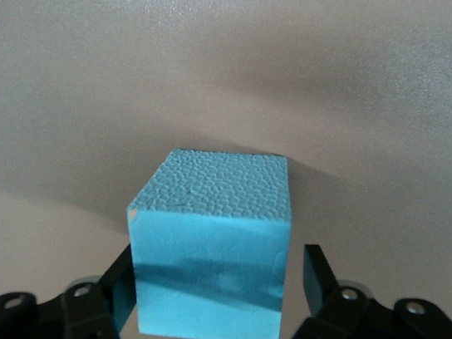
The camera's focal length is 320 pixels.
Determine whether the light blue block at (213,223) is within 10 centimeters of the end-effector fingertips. yes
